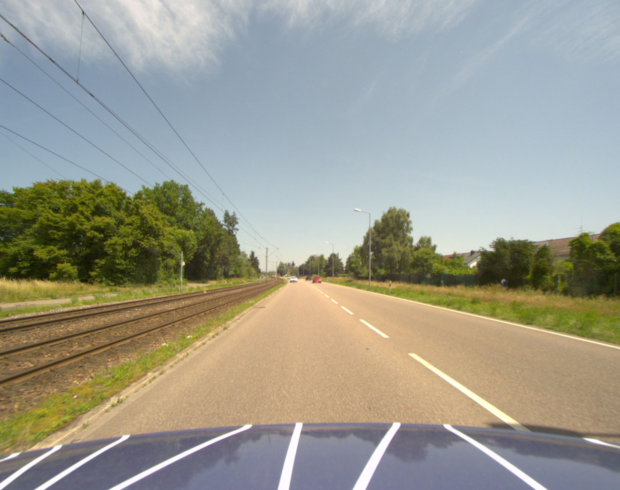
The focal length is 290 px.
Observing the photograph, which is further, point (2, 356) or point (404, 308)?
point (404, 308)

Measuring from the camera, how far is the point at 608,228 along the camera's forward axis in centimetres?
1974

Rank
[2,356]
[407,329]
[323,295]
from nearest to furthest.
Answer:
1. [2,356]
2. [407,329]
3. [323,295]

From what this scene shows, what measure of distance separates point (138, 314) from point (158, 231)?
22.5 metres

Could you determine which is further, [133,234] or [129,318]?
[133,234]

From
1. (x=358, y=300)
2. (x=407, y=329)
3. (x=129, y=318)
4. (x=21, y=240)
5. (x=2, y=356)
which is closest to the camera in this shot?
(x=2, y=356)

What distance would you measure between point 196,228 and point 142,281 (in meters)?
19.9

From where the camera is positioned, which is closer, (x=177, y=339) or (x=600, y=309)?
(x=177, y=339)

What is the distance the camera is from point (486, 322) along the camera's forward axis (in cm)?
977

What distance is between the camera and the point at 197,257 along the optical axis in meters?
56.7

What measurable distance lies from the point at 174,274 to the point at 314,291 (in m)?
22.4

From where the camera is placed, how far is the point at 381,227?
186ft

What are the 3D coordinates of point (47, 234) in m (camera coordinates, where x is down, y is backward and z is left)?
(-0.97, -27.02, 25.24)

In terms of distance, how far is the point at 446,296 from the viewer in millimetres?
20398

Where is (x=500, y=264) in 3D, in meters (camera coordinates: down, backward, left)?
(1.81, -25.31, -16.22)

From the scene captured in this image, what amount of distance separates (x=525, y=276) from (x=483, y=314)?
1568 cm

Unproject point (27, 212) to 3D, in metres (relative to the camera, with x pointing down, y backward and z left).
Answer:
(-3.05, -27.10, 27.04)

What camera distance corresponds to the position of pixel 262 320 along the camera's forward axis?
10889mm

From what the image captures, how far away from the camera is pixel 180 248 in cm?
4220

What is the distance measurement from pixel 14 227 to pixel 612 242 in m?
46.7

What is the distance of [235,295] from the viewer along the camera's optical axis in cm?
2297

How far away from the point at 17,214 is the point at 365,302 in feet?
111

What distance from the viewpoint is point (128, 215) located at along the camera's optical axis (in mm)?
31066
